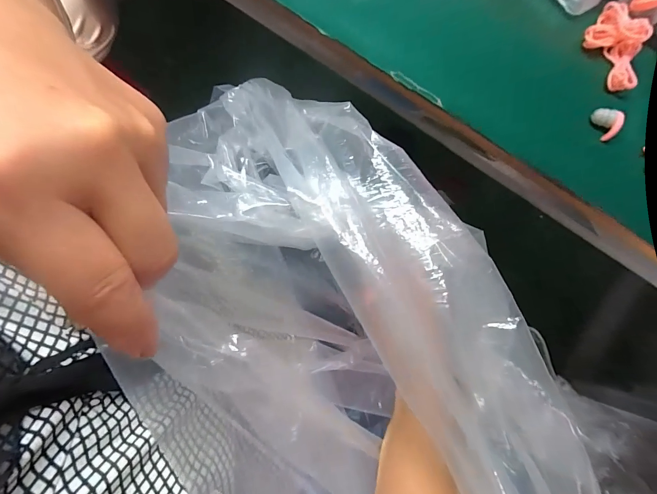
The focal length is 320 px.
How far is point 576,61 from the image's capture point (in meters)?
0.293

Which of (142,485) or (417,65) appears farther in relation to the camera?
(417,65)

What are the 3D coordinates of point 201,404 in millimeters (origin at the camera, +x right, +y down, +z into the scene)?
(-85, 105, 216)

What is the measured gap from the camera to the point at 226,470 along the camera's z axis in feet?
0.669

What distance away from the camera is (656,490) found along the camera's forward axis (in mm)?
665

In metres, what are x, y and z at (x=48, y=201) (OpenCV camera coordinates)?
(-0.072, -0.012, 0.082)

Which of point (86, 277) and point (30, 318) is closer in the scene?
point (86, 277)

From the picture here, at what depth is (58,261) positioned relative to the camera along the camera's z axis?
0.283 feet

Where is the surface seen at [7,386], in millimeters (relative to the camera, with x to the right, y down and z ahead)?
(-132, 57, 131)

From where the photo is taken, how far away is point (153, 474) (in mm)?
170

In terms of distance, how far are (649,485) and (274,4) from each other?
3.429ft

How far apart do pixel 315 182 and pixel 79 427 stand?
167 mm

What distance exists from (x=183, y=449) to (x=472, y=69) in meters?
0.396

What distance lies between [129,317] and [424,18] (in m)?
0.341

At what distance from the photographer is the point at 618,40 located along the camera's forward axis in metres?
0.276

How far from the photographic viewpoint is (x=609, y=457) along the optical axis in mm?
656

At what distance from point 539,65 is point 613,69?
0.185 ft

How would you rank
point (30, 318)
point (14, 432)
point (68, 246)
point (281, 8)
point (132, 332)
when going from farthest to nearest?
point (281, 8) → point (30, 318) → point (14, 432) → point (132, 332) → point (68, 246)

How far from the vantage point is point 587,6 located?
0.283 metres

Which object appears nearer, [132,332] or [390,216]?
[132,332]

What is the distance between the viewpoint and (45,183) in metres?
0.081

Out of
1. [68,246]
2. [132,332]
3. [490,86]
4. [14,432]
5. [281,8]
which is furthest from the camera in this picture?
[490,86]
